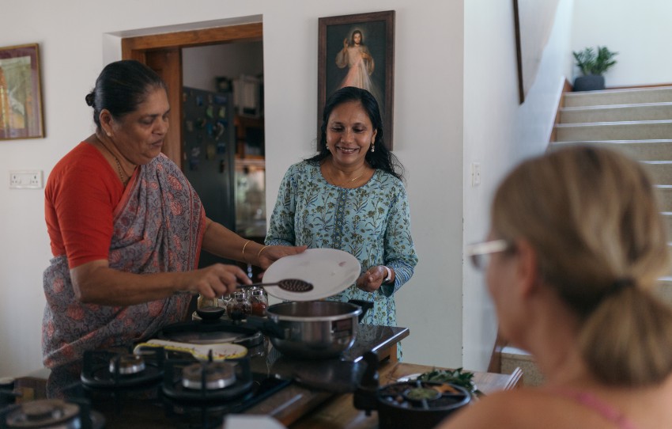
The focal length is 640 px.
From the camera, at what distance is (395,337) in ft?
5.24

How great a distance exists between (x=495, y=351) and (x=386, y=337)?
5.95 feet

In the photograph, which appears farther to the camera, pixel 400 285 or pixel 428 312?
pixel 428 312

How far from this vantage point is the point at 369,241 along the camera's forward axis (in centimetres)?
206

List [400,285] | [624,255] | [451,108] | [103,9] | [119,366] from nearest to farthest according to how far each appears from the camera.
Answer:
[624,255]
[119,366]
[400,285]
[451,108]
[103,9]

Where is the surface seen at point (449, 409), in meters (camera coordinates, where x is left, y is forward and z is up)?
(-0.18, 1.04, -0.32)

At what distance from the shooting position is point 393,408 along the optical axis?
3.45 feet

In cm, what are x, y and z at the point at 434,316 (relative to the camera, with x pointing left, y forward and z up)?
(-40, 263, -42)

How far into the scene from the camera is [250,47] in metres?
5.93

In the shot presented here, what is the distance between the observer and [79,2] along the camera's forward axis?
3.26 m

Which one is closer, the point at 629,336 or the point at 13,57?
the point at 629,336

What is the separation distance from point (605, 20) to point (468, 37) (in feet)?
15.7

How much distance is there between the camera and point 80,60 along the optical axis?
3.27 metres

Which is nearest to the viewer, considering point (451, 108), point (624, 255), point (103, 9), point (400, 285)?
point (624, 255)

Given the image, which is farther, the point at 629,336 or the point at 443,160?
the point at 443,160

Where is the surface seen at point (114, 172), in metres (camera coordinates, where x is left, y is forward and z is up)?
(0.54, 1.56, 0.10)

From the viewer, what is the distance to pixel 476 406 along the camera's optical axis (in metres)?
0.77

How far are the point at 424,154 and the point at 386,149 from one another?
0.46 meters

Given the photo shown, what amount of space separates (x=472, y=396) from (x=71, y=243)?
0.91m

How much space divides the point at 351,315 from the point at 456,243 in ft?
4.33

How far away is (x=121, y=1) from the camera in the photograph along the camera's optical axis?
317 centimetres

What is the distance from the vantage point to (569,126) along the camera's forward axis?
16.5 feet

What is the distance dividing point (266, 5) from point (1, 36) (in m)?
1.64
